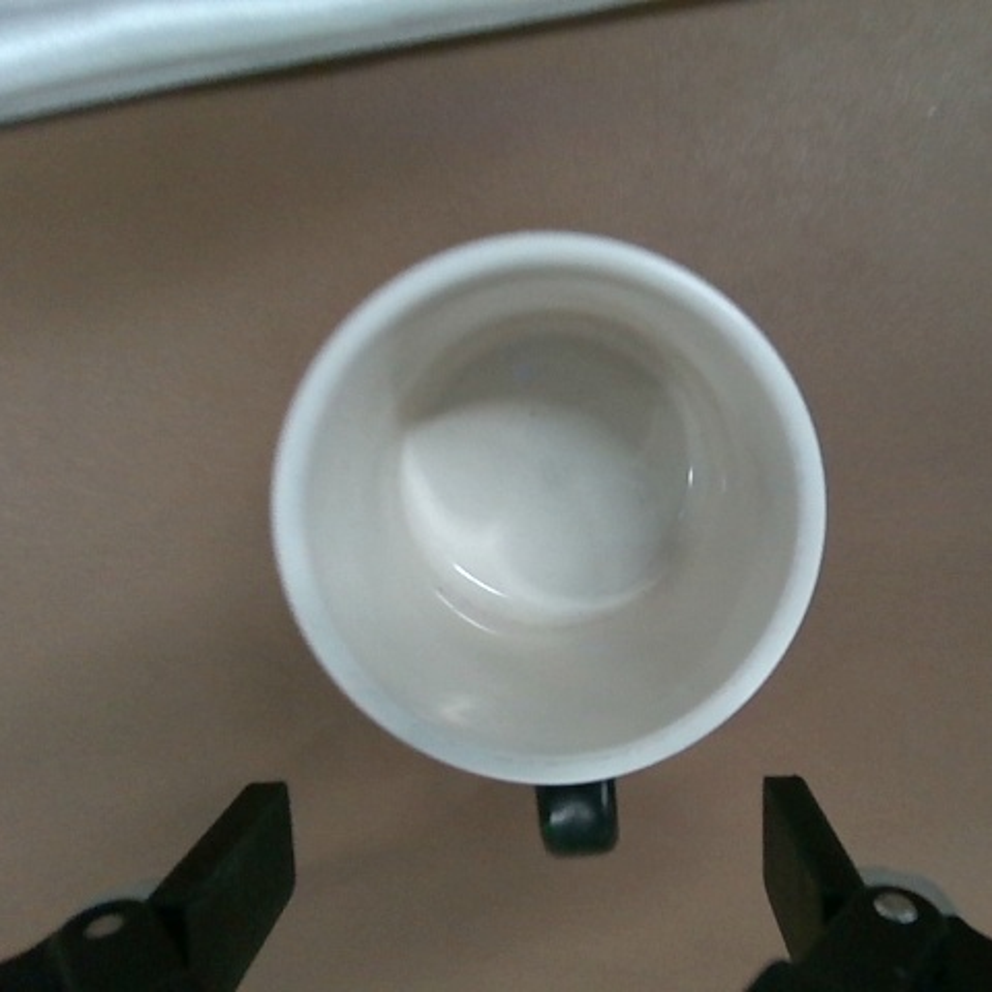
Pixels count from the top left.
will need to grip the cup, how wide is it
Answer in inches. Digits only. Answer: 5.6
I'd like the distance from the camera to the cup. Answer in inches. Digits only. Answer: 8.6
